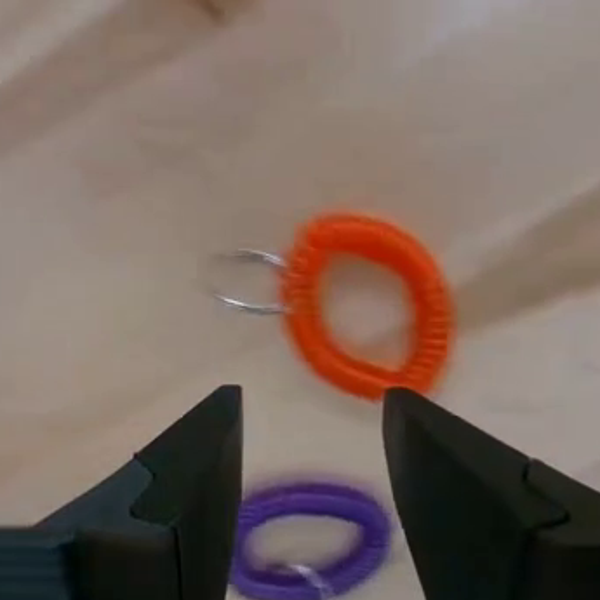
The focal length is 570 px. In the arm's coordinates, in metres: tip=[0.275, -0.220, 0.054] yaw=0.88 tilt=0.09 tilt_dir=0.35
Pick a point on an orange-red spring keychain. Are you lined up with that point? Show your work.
Orange-red spring keychain: at (341, 233)
Where the gripper would land: (292, 311)
Gap right in the picture ≈ 0.013 m
Gap up in the picture ≈ 0.022 m
Picture right, in the arm's axes = (cos(yaw), sin(yaw)) = (cos(0.88), sin(0.88)) = (0.637, 0.771)
Picture up, in the arm's axes = (-sin(yaw), cos(yaw)) = (-0.771, 0.637)
Move = gap right × picture right + gap up × picture up = 0.013 × (0.637, 0.771) + 0.022 × (-0.771, 0.637) = (-0.009, 0.024) m
New position = tip + move = (0.275, -0.220) + (-0.009, 0.024) = (0.266, -0.196) m
Distance to move = √((-0.009)² + 0.024²) = 0.026 m
Lined up (within 0.02 m)? 0.026 ≥ 0.02, so no
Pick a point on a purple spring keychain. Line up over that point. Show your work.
Purple spring keychain: at (272, 585)
Where the gripper would land: (292, 311)
Gap right in the picture ≈ -0.006 m
Gap up in the picture ≈ -0.107 m
Picture right, in the arm's axes = (cos(yaw), sin(yaw)) = (cos(0.88), sin(0.88)) = (0.637, 0.771)
Picture up, in the arm's axes = (-sin(yaw), cos(yaw)) = (-0.771, 0.637)
Move = gap right × picture right + gap up × picture up = -0.006 × (0.637, 0.771) + (-0.107) × (-0.771, 0.637) = (0.079, -0.073) m
New position = tip + move = (0.275, -0.220) + (0.079, -0.073) = (0.354, -0.293) m
Distance to move = √(0.079² + (-0.073)²) = 0.108 m
Lined up already (within 0.02 m)? 0.108 ≥ 0.02, so no
